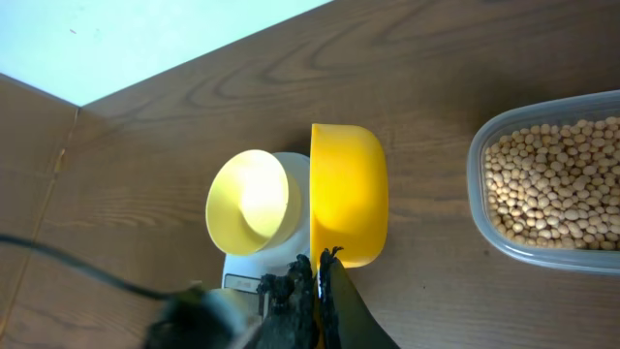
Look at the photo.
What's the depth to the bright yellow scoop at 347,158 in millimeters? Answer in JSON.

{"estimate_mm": 114}

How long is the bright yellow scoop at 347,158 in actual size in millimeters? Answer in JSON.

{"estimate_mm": 54}

